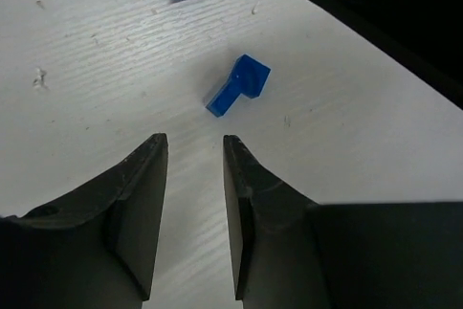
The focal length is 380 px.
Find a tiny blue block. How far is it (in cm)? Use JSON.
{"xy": [249, 75], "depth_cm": 18.7}
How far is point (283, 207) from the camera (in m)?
0.077
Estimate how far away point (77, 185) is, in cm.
16.4
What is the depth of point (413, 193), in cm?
21.3
